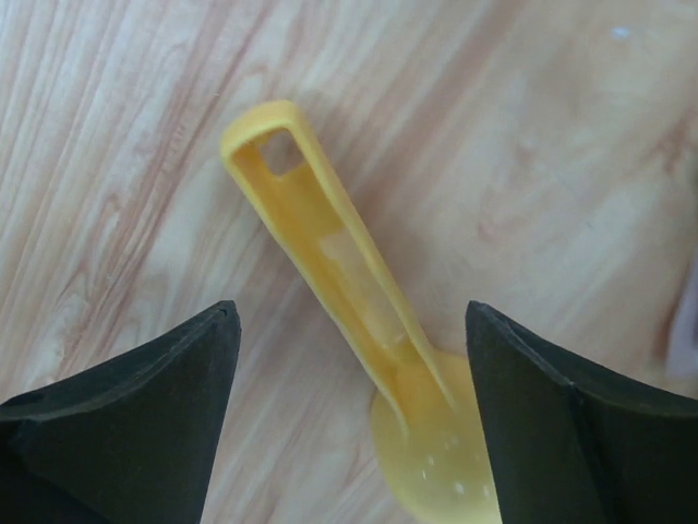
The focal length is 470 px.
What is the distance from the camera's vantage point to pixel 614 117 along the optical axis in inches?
5.88

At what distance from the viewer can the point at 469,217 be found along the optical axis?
0.16 meters

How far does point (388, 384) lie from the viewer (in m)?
0.16

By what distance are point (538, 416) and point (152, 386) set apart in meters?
0.07

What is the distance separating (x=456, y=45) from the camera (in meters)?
0.14

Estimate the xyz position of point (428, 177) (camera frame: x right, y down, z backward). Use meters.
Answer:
(0.026, -0.027, -0.152)

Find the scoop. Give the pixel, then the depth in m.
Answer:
[331, 251], 0.158 m

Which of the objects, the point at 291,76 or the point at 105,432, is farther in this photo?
the point at 291,76

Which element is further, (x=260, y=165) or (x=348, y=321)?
(x=348, y=321)

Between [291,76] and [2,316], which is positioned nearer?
[291,76]

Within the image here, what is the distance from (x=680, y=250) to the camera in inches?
6.85

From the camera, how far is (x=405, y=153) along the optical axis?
0.485 ft

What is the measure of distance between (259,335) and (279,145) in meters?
0.07

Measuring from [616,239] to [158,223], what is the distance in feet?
0.53

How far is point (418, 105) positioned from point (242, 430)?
14.2cm

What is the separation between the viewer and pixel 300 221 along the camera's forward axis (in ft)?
0.46

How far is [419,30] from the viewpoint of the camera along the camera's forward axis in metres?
0.13

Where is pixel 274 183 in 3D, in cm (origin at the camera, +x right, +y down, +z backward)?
(-2.1, -2.2, -13.0)
